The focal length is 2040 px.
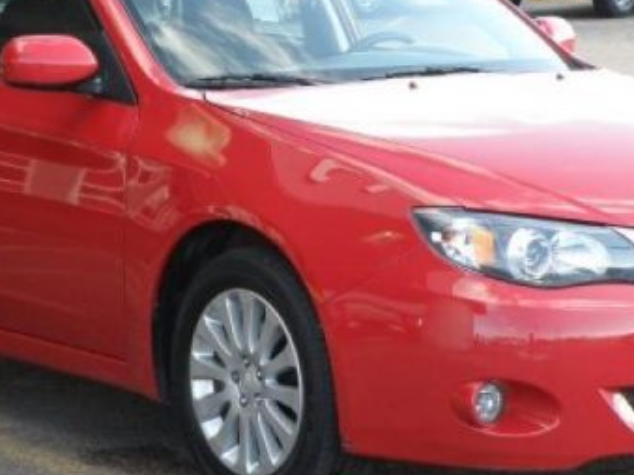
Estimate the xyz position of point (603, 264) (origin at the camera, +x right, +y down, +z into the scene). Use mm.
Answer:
(680, 64, 4865)

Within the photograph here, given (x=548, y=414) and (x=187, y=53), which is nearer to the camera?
(x=548, y=414)

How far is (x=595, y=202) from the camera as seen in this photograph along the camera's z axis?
4.92m

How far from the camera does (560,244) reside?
4.88 metres

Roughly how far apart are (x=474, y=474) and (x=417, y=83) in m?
1.12

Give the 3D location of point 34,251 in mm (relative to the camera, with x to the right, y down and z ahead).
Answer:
(-823, 41, 5931)

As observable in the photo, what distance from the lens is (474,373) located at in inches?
190

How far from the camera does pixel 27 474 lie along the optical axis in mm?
5807

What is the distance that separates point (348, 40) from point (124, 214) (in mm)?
963

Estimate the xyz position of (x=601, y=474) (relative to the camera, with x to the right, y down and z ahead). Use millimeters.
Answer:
(790, 657, 5715)

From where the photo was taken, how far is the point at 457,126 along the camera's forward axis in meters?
5.33

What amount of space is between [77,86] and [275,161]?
2.94ft

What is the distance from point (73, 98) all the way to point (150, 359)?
32.2 inches

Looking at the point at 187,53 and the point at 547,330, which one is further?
the point at 187,53

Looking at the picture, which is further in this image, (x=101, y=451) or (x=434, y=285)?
(x=101, y=451)

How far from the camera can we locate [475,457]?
194 inches

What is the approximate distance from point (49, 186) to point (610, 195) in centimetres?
174

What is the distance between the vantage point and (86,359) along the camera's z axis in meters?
5.85

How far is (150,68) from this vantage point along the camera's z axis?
5.73 m

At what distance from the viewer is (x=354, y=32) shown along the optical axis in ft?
20.2

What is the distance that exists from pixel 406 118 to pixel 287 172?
396 millimetres
